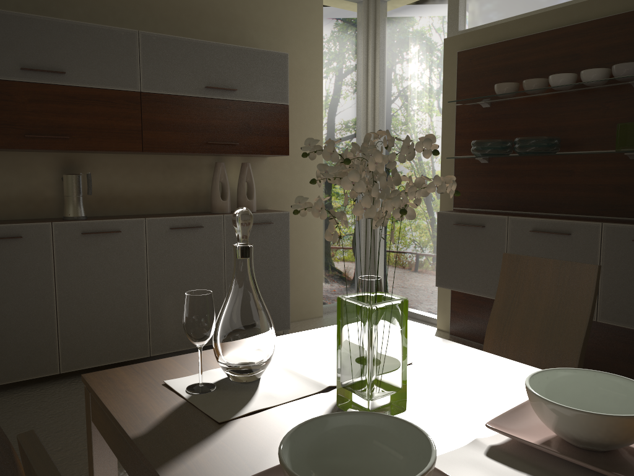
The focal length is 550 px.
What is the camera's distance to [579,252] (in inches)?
126

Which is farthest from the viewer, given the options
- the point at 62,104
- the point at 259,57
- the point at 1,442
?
the point at 259,57

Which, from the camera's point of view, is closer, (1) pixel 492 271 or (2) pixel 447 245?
(1) pixel 492 271

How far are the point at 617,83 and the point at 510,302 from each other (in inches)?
78.6

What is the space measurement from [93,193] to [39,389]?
1.34 metres

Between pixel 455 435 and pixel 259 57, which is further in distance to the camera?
pixel 259 57

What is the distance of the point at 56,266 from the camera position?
3.43m

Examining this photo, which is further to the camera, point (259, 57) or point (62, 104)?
point (259, 57)

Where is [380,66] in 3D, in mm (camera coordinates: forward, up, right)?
(5214, 1631, 603)

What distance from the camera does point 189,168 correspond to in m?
4.22

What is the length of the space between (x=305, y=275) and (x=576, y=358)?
3352 mm

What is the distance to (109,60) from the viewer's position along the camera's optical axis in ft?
11.5

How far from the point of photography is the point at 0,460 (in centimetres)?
86

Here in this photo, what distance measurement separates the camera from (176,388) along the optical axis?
1.31m

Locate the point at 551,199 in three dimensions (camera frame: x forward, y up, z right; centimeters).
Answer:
(370, 26, 158)

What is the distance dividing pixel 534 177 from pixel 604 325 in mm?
1069

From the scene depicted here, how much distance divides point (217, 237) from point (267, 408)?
293 centimetres

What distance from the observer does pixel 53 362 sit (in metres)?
3.47

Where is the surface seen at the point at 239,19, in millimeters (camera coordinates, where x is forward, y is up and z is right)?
(4352, 1730, -611)

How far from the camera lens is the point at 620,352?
339 cm

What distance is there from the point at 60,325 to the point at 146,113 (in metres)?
1.48

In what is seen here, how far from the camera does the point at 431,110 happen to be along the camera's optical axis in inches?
186

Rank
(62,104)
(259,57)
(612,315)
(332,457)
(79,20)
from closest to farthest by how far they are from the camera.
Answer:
(332,457)
(612,315)
(62,104)
(79,20)
(259,57)
